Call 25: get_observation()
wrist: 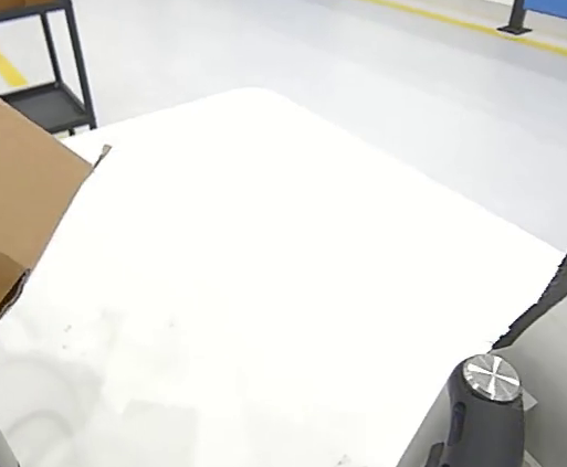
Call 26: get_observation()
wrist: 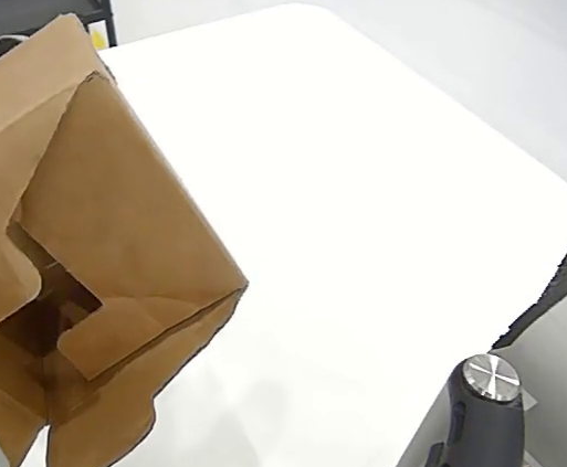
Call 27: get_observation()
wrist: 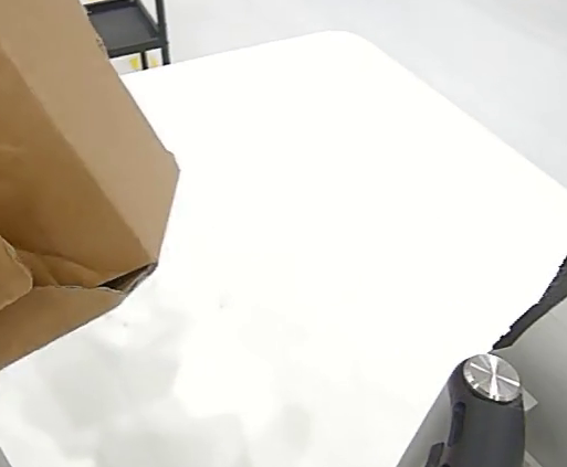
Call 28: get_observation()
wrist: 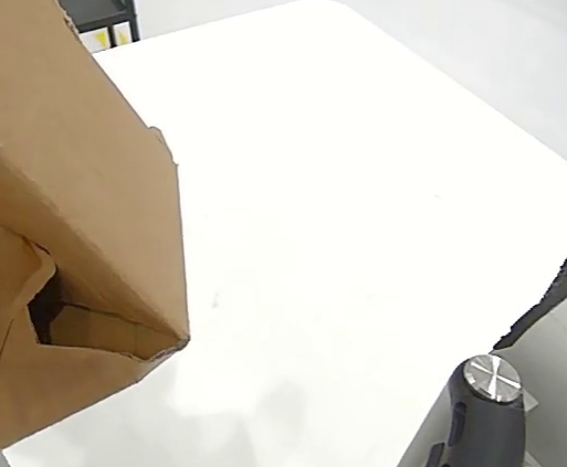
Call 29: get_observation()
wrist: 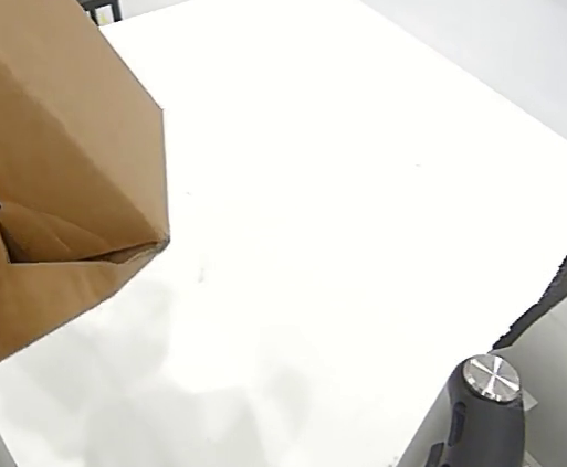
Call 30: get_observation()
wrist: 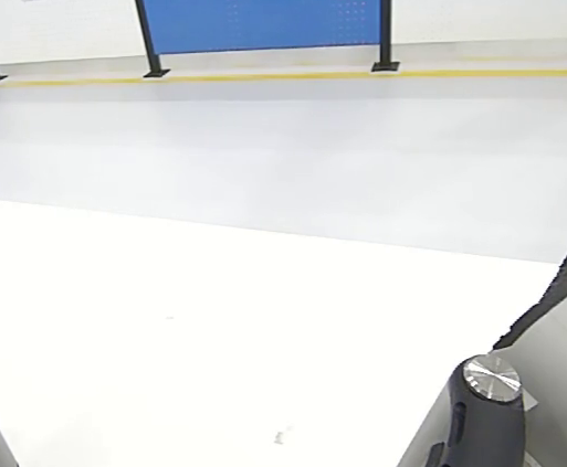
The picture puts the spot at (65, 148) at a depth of 242 cm.
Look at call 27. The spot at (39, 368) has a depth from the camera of 38 cm.
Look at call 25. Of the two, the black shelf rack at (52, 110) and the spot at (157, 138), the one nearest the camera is the spot at (157, 138).
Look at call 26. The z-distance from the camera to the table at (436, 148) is 53 cm.
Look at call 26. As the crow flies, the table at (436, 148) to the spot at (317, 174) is 13 cm.
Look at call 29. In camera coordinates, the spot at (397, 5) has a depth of 191 cm.
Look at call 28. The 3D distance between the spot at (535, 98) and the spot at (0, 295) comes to 181 cm.
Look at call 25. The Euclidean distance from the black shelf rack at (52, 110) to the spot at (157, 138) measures 104 cm.
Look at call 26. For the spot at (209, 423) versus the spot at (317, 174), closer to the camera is the spot at (209, 423).
